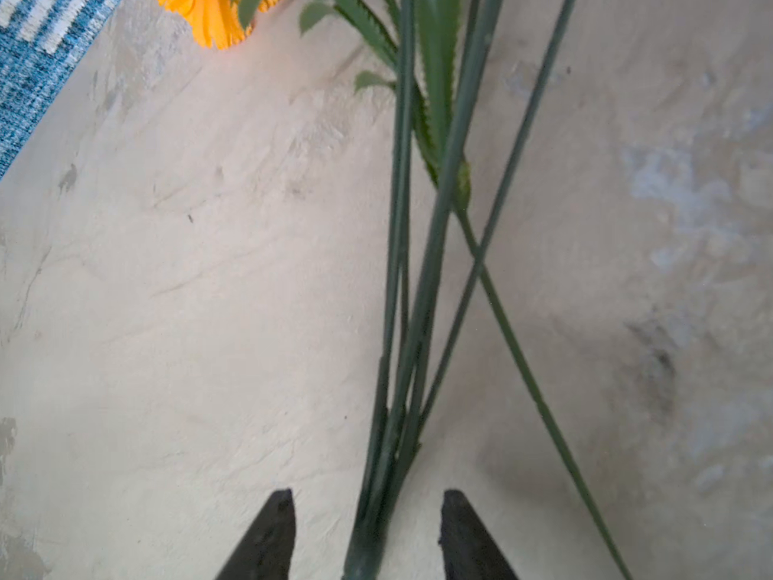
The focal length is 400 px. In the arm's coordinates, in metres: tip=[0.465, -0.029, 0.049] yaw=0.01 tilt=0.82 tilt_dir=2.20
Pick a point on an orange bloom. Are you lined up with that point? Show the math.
Orange bloom: pixel (201, 1)
Going straight down, the gripper lands at: (414, 487)
Gap right in the picture ~ -0.073 m
Gap up in the picture ~ 0.166 m
Picture right, in the arm's axes = (cos(yaw), sin(yaw)) = (cos(0.01), sin(0.01)) = (1.000, 0.010)
Picture up, in the arm's axes = (-sin(yaw), cos(yaw)) = (-0.010, 1.000)
Move = gap right * picture right + gap up * picture up = -0.073 * (1.000, 0.010) + 0.166 * (-0.010, 1.000) = (-0.075, 0.165) m
Goal = tip + move = (0.465, -0.029) + (-0.075, 0.165) = (0.390, 0.136) m
Distance to move = sqrt((-0.075)**2 + 0.165**2) = 0.181 m
Lined up (within 0.02 m)? 0.181 >= 0.02, so no
